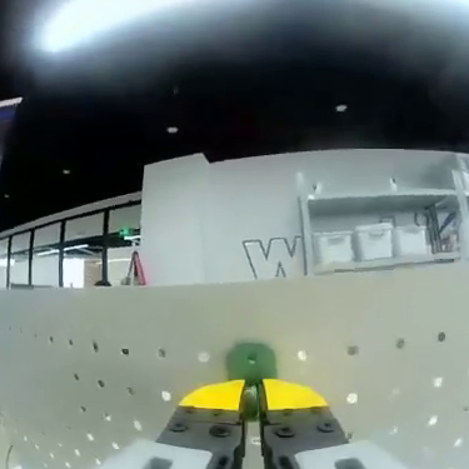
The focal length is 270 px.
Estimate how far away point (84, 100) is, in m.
1.70
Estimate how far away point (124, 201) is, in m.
3.40
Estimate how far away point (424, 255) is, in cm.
185.7
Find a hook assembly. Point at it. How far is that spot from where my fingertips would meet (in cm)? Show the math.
Where the fingertips would meet: at (271, 363), depth ≈ 12.8 cm
Hook assembly: at (252, 360), depth ≈ 12.1 cm
Ahead = object depth − fingertip depth = 12.1 − 12.8 = -0.7 cm
Right of the fingertips ≈ -1.0 cm
Down from the fingertips ≈ -0.5 cm
Straight-line distance = √(ahead² + right² + down²) = √((-0.7)² + (-1.0)² + (-0.5)²) = 1.3 cm
